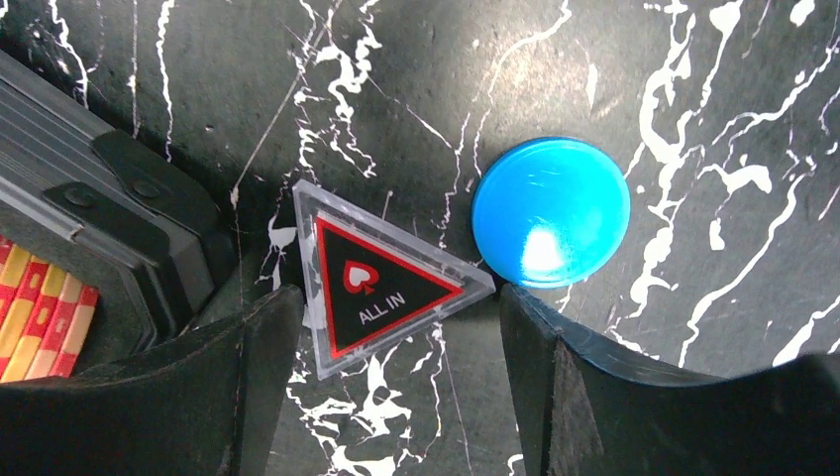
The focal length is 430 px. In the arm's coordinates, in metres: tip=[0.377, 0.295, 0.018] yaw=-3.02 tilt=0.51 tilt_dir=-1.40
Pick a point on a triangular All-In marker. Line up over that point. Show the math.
Triangular All-In marker: pixel (389, 283)
Going straight down, the gripper lands at: (398, 293)
Error right in the picture ≈ -0.002 m
Error up in the picture ≈ 0.005 m
Picture right, in the arm's axes = (cos(yaw), sin(yaw)) = (cos(-3.02), sin(-3.02)) = (-0.993, -0.121)
Picture up, in the arm's axes = (-sin(yaw), cos(yaw)) = (0.121, -0.993)
Move = error right × picture right + error up × picture up = -0.002 × (-0.993, -0.121) + 0.005 × (0.121, -0.993) = (0.003, -0.005) m
New position = tip + move = (0.377, 0.295) + (0.003, -0.005) = (0.380, 0.290) m
Length of the move = √(0.003² + (-0.005)²) = 0.006 m
Lined up to begin with (within 0.02 m)? 0.006 < 0.02, so yes
